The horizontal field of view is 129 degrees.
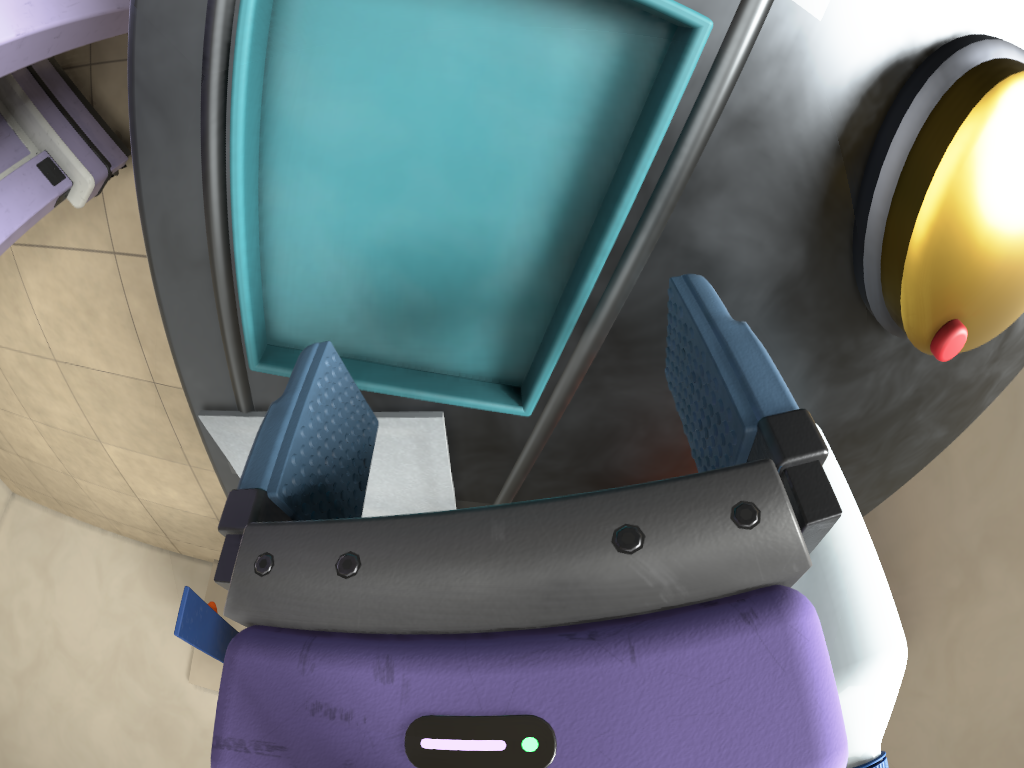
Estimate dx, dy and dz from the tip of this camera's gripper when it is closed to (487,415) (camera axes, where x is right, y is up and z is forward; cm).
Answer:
(-1.2, -2.5, 12.4)

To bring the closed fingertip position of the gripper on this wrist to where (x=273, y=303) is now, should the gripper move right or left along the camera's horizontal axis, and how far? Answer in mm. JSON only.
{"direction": "left", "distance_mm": 90}

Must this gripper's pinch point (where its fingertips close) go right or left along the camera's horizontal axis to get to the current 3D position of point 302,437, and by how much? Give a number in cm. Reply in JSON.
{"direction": "left", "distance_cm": 4.9}

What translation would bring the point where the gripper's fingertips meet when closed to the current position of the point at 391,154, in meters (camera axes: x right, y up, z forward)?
(-0.034, 0.061, -0.010)

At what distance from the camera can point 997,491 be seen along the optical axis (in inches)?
43.20

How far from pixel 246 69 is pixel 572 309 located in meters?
0.126

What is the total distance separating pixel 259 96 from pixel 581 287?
0.387 ft

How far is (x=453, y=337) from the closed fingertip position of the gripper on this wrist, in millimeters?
50

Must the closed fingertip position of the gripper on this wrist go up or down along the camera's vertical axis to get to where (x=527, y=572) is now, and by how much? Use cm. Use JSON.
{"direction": "down", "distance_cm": 3.4}

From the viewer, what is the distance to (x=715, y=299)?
102 millimetres

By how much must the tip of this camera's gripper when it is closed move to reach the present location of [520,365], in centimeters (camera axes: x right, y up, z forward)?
(0.5, 0.0, 5.7)

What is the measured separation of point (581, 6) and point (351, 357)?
0.500ft

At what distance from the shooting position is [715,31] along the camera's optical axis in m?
0.114

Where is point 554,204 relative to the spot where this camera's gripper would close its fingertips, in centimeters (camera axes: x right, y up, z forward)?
(1.5, 4.9, 0.6)

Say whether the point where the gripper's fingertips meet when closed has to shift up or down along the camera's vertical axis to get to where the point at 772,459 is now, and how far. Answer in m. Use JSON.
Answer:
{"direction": "down", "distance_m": 0.021}

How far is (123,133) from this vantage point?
2.242ft

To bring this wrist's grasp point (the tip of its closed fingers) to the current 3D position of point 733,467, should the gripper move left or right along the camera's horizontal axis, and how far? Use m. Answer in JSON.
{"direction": "right", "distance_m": 0.036}

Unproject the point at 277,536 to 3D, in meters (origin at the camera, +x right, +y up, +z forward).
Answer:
(-0.042, -0.027, 0.071)

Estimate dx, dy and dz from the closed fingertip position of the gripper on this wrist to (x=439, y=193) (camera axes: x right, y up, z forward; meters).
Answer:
(-0.021, 0.052, 0.001)

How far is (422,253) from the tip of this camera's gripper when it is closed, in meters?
0.049
